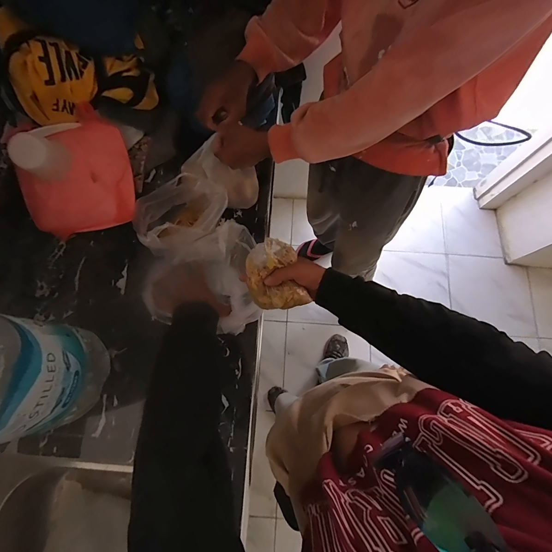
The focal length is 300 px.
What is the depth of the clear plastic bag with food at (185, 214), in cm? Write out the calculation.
Opposite edges: (138, 239), (222, 188)
Physical span ≈ 22.4 cm
Span in the image = √((222 - 138)² + (239 - 188)²) = 98 px
Depth = focal length · physical span / span in the image = 300 · 22.4 / 98 = 68.6 cm
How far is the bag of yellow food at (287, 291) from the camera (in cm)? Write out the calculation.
Opposite edges: (265, 239), (290, 308)
Physical span ≈ 12.3 cm
Span in the image = √((290 - 265)² + (308 - 239)²) = 73 px
Depth = focal length · physical span / span in the image = 300 · 12.3 / 73 = 50.5 cm
